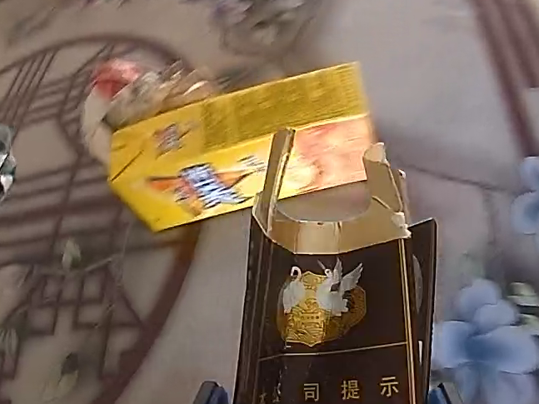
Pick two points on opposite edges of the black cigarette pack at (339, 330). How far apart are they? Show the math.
Real size ≈ 4.4 cm
Endpoints: (241, 325), (431, 336)
Size in pixels = sqrt((431 - 241)^2 + (336 - 325)^2) = 190 px
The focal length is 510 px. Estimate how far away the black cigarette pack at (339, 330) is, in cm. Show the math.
Depth = focal length * real size / size in pixels = 510 * 4.4 / 190 = 11.8 cm
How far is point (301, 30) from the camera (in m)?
0.355
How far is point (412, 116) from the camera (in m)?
0.297
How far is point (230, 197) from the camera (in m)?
0.273
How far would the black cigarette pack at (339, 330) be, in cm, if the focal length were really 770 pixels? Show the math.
Depth = focal length * real size / size in pixels = 770 * 4.4 / 190 = 17.8 cm
